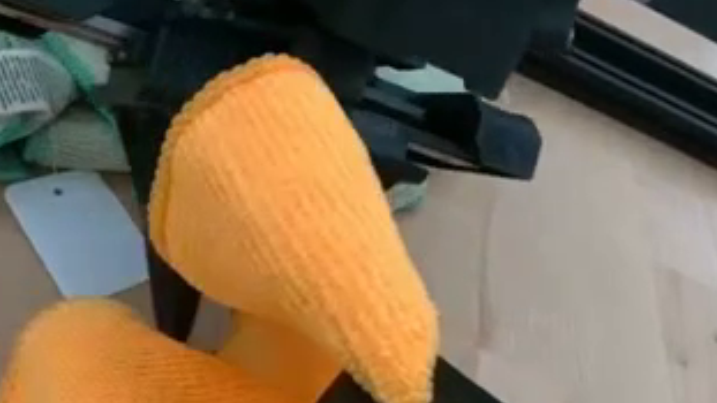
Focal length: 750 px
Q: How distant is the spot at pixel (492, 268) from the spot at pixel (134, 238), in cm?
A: Best guess: 15.2cm.
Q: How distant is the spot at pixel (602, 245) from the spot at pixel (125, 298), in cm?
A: Best guess: 23.5cm.
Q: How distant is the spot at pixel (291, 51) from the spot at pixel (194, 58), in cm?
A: Best guess: 2.6cm.
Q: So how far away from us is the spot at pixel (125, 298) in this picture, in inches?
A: Around 9.3in.
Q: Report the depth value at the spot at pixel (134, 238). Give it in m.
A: Close to 0.252m.
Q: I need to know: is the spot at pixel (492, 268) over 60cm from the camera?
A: no
